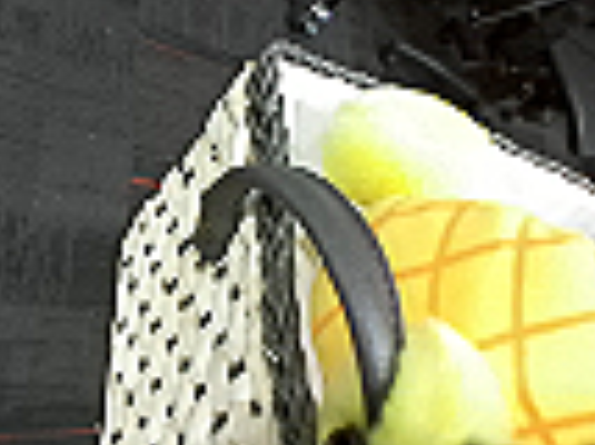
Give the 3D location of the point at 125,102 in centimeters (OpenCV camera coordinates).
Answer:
(-13.1, -9.1, 38.1)

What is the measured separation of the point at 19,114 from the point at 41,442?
0.206 metres

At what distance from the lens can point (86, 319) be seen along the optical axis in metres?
0.315

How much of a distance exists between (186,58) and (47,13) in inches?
4.30

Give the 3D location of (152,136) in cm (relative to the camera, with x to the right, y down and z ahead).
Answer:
(-11.1, -6.6, 38.6)

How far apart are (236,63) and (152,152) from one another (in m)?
0.134

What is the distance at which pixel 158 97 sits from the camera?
1.313 ft

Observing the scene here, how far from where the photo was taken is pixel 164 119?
1.304 feet

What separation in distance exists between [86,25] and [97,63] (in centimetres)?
3.2

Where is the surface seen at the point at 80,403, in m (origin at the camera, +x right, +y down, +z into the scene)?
(-0.131, 0.109, 0.298)

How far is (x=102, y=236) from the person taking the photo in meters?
0.337

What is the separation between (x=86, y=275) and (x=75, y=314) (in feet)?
0.086

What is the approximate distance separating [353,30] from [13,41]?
14.97 inches

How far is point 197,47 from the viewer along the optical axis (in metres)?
0.440

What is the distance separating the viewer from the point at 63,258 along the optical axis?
318 millimetres

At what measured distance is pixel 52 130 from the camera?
13.37 inches

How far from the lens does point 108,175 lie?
13.94 inches

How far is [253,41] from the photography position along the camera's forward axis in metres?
0.486
